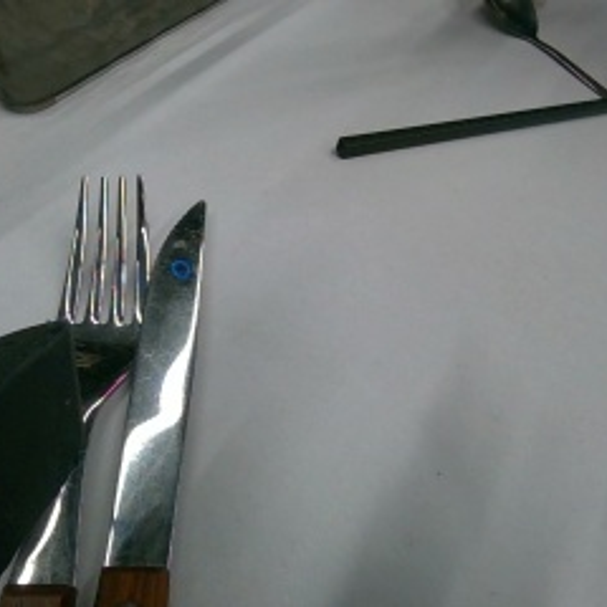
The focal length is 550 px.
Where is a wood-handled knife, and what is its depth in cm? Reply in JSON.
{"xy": [165, 367], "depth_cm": 13.8}
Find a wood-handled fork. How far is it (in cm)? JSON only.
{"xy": [104, 246], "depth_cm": 16.5}
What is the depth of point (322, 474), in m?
0.131
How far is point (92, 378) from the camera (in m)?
0.135
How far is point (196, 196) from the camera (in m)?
0.184
